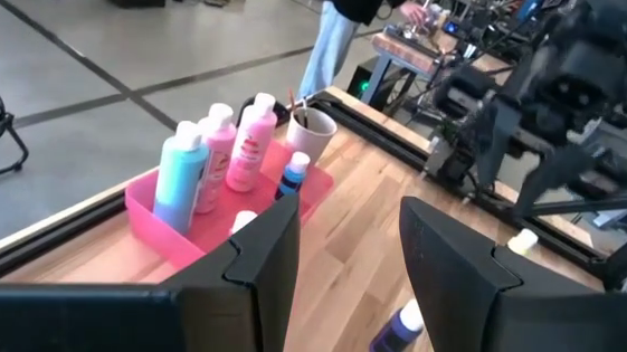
1. Someone wants to drag the white cap at <409, 315> to the tiny blue bottle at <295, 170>. Do they drag it right or left in the picture?
left
2. Compared with the beige cup, is the white cap at <409, 315> on the right or the left in the picture?
right
3. Which direction in the image, down or up, should the tiny blue bottle be moved toward the white cap at <409, 315>?
down
4. Does the beige cup span more than 2 in in width? Yes or no?
yes
5. In this wrist-camera image, is the white cap at <409, 315> closer to the camera than the beige cup or farther from it?
closer
